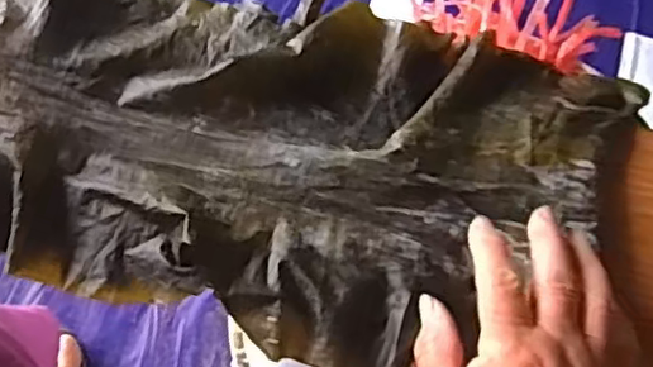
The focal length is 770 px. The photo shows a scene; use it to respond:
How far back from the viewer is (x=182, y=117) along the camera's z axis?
469 millimetres

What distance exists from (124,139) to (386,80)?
167 mm

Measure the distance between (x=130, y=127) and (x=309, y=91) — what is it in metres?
0.11

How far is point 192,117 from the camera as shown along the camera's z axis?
47.1 centimetres

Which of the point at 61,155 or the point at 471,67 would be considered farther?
the point at 471,67

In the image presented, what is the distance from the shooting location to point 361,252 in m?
0.44

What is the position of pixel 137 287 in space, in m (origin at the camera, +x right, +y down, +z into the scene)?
(-0.108, 0.059, 0.429)

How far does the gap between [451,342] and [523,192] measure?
0.355ft

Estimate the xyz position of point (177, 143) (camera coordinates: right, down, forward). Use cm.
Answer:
(-9.1, -2.4, 46.0)

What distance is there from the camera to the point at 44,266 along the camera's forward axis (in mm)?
444

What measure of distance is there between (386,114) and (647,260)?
166 mm

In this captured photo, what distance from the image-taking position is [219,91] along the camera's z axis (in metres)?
0.47

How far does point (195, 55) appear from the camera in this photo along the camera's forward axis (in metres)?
0.48

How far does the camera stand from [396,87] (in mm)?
491

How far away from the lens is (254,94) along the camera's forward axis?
47.2 cm

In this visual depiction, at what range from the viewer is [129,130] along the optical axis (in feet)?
1.50

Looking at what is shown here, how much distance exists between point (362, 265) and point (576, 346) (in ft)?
0.37

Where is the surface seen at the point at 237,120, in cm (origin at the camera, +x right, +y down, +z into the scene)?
(-5.6, -3.9, 47.8)

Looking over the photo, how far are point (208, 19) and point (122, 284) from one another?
0.595 ft
